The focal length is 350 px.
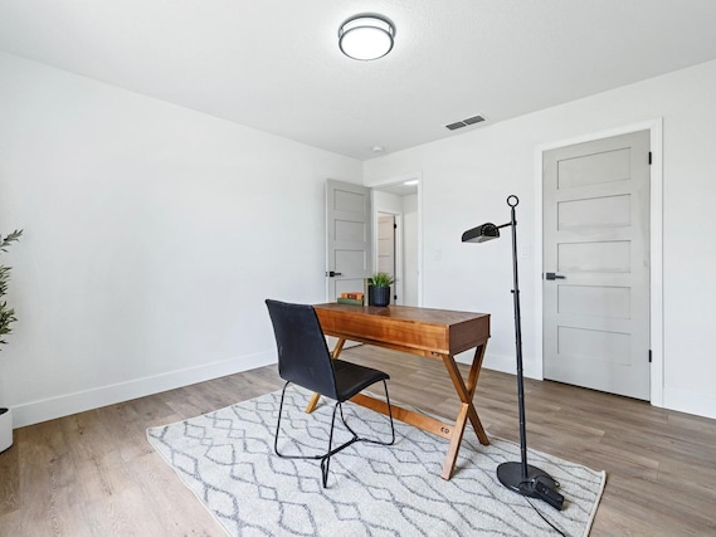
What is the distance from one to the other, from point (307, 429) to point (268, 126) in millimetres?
2927

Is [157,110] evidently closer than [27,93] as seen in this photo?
No

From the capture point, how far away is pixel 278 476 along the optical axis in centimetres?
182

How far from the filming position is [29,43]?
7.09ft

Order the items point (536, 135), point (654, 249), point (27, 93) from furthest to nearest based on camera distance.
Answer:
point (536, 135) → point (654, 249) → point (27, 93)

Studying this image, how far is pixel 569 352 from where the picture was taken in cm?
327

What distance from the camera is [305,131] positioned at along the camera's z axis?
3792mm

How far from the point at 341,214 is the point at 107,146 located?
2525 mm

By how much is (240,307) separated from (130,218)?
1.30 meters

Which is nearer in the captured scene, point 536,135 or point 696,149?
point 696,149

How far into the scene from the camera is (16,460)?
1.91m

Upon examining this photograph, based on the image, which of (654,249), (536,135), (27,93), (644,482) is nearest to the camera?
(644,482)

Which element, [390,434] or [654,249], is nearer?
[390,434]

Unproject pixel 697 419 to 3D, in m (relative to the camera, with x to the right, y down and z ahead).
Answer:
(2.39, 1.07, 2.61)

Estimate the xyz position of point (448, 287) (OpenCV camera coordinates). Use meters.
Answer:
(1.02, 0.22, 4.07)

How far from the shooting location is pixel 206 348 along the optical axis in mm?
3309

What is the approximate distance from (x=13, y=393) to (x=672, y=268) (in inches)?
190

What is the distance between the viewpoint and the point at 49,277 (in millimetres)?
2429

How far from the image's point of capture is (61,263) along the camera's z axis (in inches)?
97.5

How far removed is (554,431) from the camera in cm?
239

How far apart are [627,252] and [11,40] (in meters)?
4.67

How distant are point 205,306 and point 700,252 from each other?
13.2 ft

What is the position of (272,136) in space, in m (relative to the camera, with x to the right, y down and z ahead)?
(-0.96, -1.46, 3.86)
